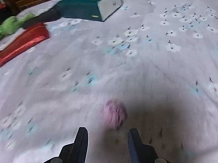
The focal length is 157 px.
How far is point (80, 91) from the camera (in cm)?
22.5
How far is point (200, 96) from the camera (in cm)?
17.3
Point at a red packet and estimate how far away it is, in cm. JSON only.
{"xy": [23, 44], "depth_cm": 33.6}
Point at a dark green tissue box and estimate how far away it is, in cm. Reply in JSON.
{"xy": [90, 3], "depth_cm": 29.4}
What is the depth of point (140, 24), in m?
0.28
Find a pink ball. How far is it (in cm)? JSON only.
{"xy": [114, 115], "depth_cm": 17.3}
